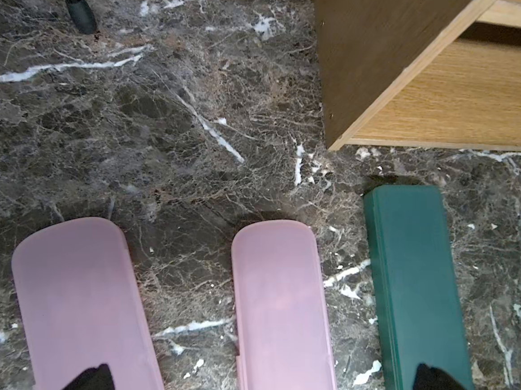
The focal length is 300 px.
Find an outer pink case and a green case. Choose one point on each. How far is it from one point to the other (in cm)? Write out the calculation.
Outer pink case: pixel (286, 377), depth ≈ 23.3 cm
Green case: pixel (421, 326), depth ≈ 25.4 cm
Difference across the image ≈ 11.8 cm
Depth difference = 25.4 - 23.3 = 2.1 cm
Distance = √(difference across the image² + depth difference²) = √(11.8² + 2.1²) = 12.0 cm
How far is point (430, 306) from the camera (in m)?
0.259
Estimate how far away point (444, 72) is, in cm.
32.4
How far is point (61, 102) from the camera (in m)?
0.258
